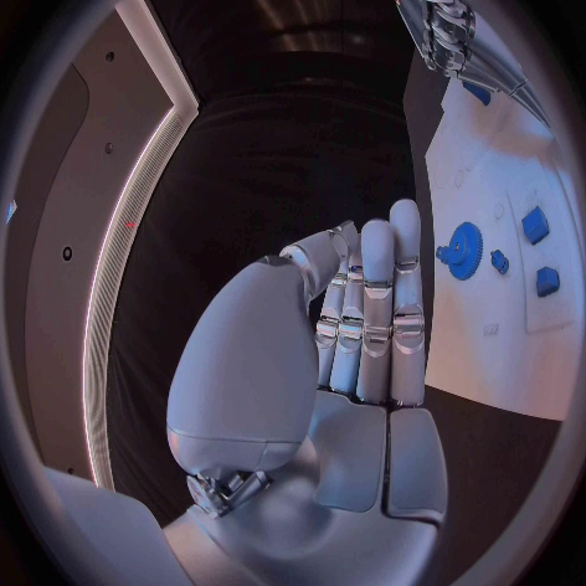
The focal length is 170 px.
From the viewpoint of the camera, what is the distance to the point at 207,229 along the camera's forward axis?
2.649 ft

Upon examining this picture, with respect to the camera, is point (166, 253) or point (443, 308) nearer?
point (443, 308)

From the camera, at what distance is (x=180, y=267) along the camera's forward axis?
31.56 inches

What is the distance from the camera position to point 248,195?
793 millimetres

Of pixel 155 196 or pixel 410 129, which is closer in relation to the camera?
pixel 410 129

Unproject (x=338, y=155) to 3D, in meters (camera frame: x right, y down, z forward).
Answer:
(0.232, -0.570, 0.741)

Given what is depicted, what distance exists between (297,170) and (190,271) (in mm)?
688

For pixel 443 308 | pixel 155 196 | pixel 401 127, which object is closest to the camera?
pixel 443 308

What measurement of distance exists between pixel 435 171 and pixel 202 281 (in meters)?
0.902

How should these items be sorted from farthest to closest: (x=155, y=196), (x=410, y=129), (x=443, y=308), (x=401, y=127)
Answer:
(x=155, y=196)
(x=401, y=127)
(x=410, y=129)
(x=443, y=308)

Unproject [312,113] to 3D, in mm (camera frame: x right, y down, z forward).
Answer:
(118, -918, 835)

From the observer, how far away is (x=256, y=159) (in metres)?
0.836

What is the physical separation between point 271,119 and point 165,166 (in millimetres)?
1026

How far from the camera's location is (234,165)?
86.5 cm

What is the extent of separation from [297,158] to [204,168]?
2.138ft

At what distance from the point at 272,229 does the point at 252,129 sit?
695mm

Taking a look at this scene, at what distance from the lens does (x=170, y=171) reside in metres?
1.046

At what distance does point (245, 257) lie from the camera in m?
0.731

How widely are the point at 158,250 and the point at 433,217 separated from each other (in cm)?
131.1

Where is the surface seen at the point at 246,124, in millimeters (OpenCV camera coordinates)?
(-335, -951, 935)

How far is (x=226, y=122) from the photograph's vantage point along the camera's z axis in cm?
100.4

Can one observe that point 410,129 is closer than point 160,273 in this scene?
Yes

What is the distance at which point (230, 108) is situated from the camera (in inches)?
41.27
